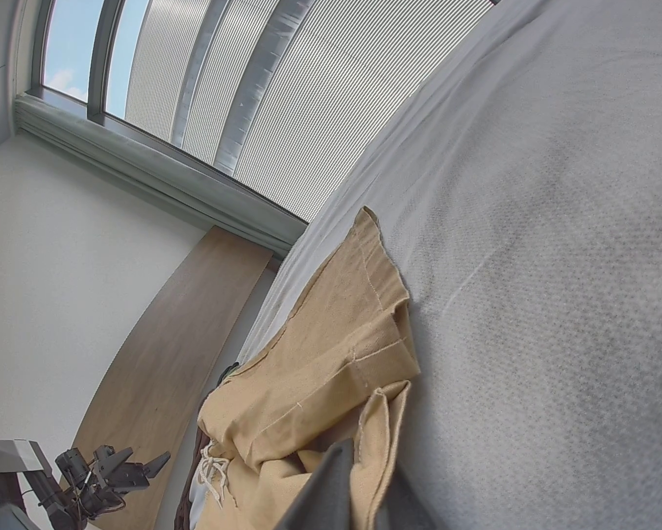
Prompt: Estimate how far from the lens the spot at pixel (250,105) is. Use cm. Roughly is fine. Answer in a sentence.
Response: The spot at pixel (250,105) lies at roughly 112 centimeters from the camera.

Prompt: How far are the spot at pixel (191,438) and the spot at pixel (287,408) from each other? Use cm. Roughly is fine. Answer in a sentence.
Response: As the crow flies, the spot at pixel (191,438) to the spot at pixel (287,408) is 102 centimeters.

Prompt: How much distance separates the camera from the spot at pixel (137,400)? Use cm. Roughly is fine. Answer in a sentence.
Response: The distance from the camera to the spot at pixel (137,400) is 76 centimeters.

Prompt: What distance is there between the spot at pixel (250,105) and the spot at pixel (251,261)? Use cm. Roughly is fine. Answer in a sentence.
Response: The estimated distance from the spot at pixel (251,261) to the spot at pixel (250,105) is 79 centimeters.

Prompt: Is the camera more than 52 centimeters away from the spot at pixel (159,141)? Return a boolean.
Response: True

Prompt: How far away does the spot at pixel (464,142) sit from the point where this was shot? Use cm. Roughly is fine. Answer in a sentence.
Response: The distance from the camera to the spot at pixel (464,142) comes out to 16 centimeters.

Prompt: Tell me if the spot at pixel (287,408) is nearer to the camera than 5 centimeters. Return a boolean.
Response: False

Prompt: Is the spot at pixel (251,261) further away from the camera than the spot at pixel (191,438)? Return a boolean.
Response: True

